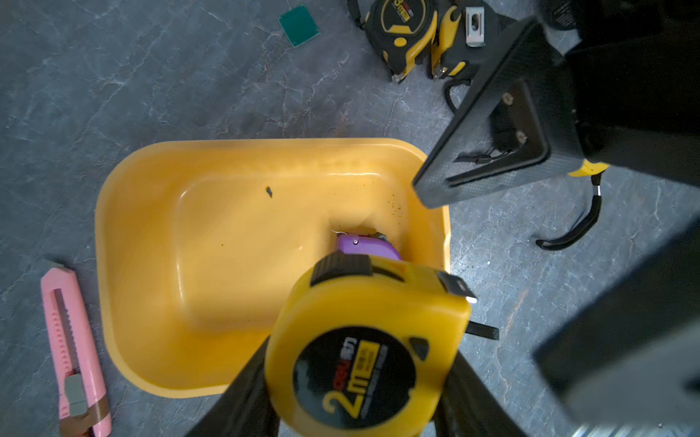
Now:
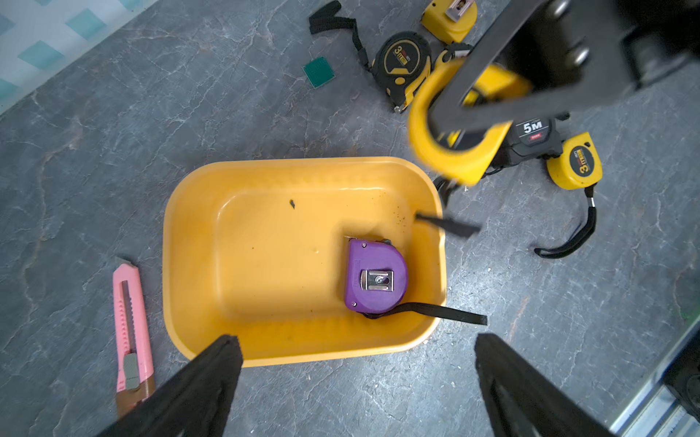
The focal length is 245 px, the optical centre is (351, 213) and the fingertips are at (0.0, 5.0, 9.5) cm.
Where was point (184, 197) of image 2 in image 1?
[123, 185]
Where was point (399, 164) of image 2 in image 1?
[397, 147]
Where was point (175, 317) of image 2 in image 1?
[118, 334]
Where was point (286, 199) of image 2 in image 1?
[261, 186]
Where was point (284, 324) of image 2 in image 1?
[263, 332]
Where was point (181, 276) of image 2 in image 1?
[126, 283]
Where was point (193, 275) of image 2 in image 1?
[146, 281]
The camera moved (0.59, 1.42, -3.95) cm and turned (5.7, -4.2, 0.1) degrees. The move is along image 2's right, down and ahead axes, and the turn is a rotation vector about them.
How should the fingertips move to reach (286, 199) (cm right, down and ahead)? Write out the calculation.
In image 1: (261, 186)
Lens distortion: small
Corrected for the turn = (261, 186) rotated by (-5.7, 4.2, -0.1) degrees = (281, 211)
Parallax in y = 211 - 199 = 12 px
Pixels from centre = 211 - 213 = -2 px
Depth = (focal length * move down - pixels from centre * move ahead) / parallax = (245 * 1.42 - (-2) * (-3.95)) / 12 = (347.9 - 7.9) / 12 = 340 / 12 = 28.3 cm
Right of the camera = (x - centre x) * depth / focal length = (286 - 351) * 28.3 / 245 = -7.5 cm
Down from the camera = (y - centre y) * depth / focal length = (199 - 213) * 28.3 / 245 = -1.6 cm
From the fingertips = (right, down, depth) - fingertips = (-7.5, -1.6, 28.3) - (0.0, 5.0, 9.5) = (-7.5, -6.6, 18.8) cm
Between the fingers? no
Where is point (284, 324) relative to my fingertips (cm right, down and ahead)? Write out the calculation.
In image 1: (263, 332)
Lens distortion: small
Corrected for the turn = (263, 332) rotated by (-5.7, 4.2, -0.1) degrees = (279, 361)
Parallax in y = 361 - 324 = 37 px
Pixels from centre = 361 - 213 = 148 px
Depth = (focal length * move down - pixels from centre * move ahead) / parallax = (245 * 1.42 - 148 * (-3.95)) / 37 = (347.9 - (-584.6)) / 37 = 932.5 / 37 = 25.2 cm
Right of the camera: about -6.9 cm
Down from the camera: about 10.7 cm
From the fingertips = (right, down, depth) - fingertips = (-6.9, 10.7, 25.2) - (0.0, 5.0, 9.5) = (-6.9, 5.7, 15.7) cm
Between the fingers? no
